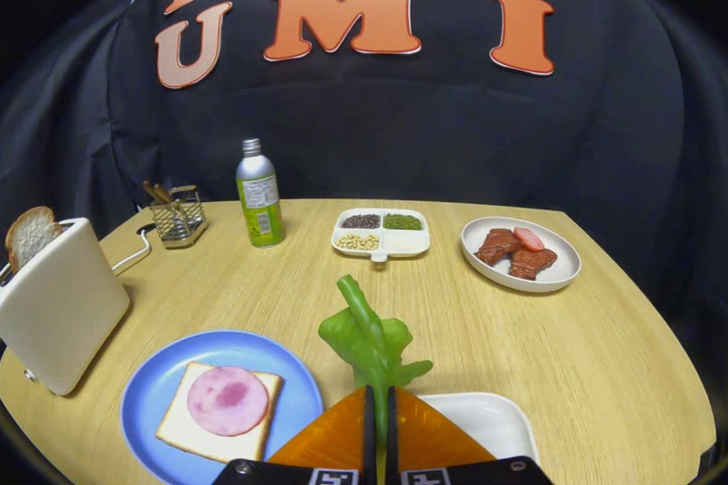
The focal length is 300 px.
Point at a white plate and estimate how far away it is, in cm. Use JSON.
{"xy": [400, 241], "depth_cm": 48.1}
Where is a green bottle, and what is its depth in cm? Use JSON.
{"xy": [253, 170], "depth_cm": 40.5}
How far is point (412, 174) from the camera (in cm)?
68.1
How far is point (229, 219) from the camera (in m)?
0.590
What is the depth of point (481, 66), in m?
0.485
